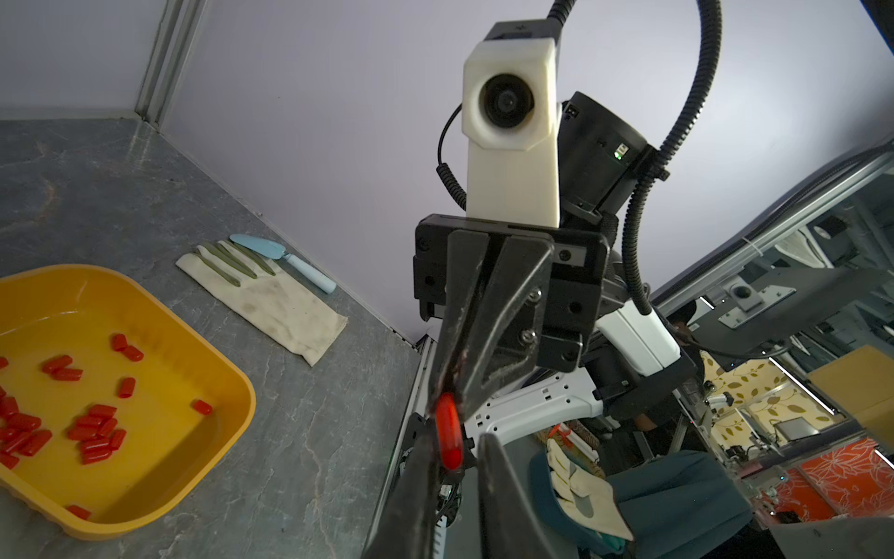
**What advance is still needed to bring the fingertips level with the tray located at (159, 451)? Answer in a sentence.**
Along the tool axis, the tray sits beyond the tool tip by 0.156m.

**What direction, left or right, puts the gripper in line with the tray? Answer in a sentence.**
Horizontally, the tray is offset from the gripper to the left.

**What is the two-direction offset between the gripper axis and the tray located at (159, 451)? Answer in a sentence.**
The in-plane displacement from the gripper axis to the tray located at (159, 451) amounts to 0.308m to the left and 0.217m down.

